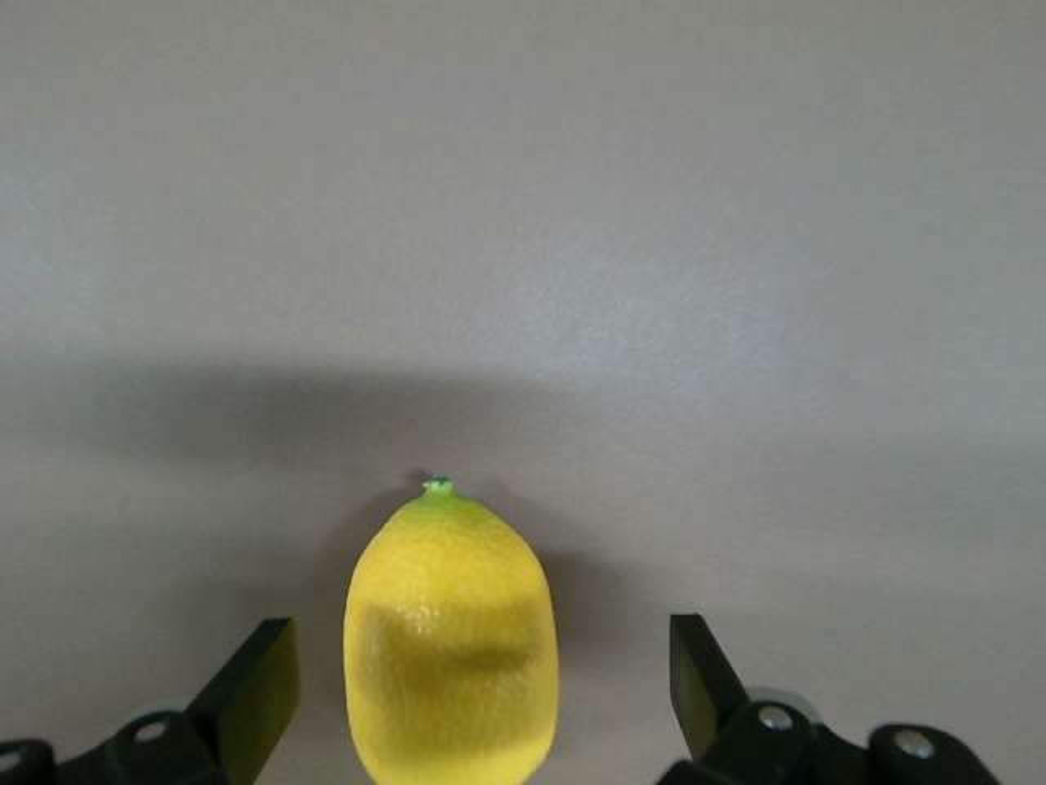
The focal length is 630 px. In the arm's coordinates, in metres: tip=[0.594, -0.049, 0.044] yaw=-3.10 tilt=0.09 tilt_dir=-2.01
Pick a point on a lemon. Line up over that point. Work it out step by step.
Lemon: pixel (450, 638)
Going straight down, the gripper lands at: (485, 625)
Error right in the picture ≈ -0.009 m
Error up in the picture ≈ 0.001 m
Picture right, in the arm's axes = (cos(yaw), sin(yaw)) = (cos(-3.10), sin(-3.10)) = (-0.999, -0.042)
Picture up, in the arm's axes = (-sin(yaw), cos(yaw)) = (0.042, -0.999)
Move = error right × picture right + error up × picture up = -0.009 × (-0.999, -0.042) + 0.001 × (0.042, -0.999) = (0.009, -0.001) m
New position = tip + move = (0.594, -0.049) + (0.009, -0.001) = (0.603, -0.050) m
Distance to move = √(0.009² + (-0.001)²) = 0.009 m
Lined up to begin with (within 0.02 m)? 0.009 < 0.02, so yes
